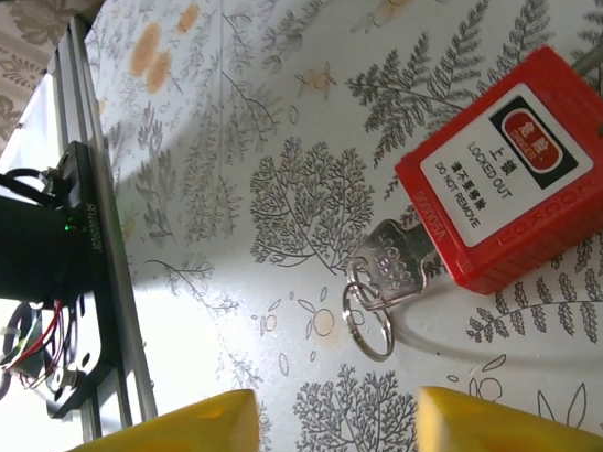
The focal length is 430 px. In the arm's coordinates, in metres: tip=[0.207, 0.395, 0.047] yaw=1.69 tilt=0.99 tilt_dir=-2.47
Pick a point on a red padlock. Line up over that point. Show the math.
Red padlock: at (528, 185)
Going straight down, the gripper lands at: (412, 406)
Error right in the picture ≈ 0.045 m
Error up in the picture ≈ 0.044 m
Picture right, in the arm's axes = (cos(yaw), sin(yaw)) = (cos(1.69), sin(1.69)) = (-0.119, 0.993)
Picture up, in the arm's axes = (-sin(yaw), cos(yaw)) = (-0.993, -0.119)
Move = error right · picture right + error up · picture up = 0.045 · (-0.119, 0.993) + 0.044 · (-0.993, -0.119) = (-0.049, 0.039) m
New position = tip + move = (0.207, 0.395) + (-0.049, 0.039) = (0.158, 0.434) m
Distance to move = √((-0.049)² + 0.039²) = 0.063 m
Lined up before the move (within 0.02 m)? 0.063 ≥ 0.02, so no
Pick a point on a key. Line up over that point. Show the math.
Key: at (400, 257)
Going straight down, the gripper lands at: (412, 406)
Error right in the picture ≈ 0.001 m
Error up in the picture ≈ 0.043 m
Picture right, in the arm's axes = (cos(yaw), sin(yaw)) = (cos(1.69), sin(1.69)) = (-0.119, 0.993)
Picture up, in the arm's axes = (-sin(yaw), cos(yaw)) = (-0.993, -0.119)
Move = error right · picture right + error up · picture up = 0.001 · (-0.119, 0.993) + 0.043 · (-0.993, -0.119) = (-0.043, -0.004) m
New position = tip + move = (0.207, 0.395) + (-0.043, -0.004) = (0.164, 0.391) m
Distance to move = √((-0.043)² + (-0.004)²) = 0.043 m
Lined up before the move (within 0.02 m)? 0.043 ≥ 0.02, so no
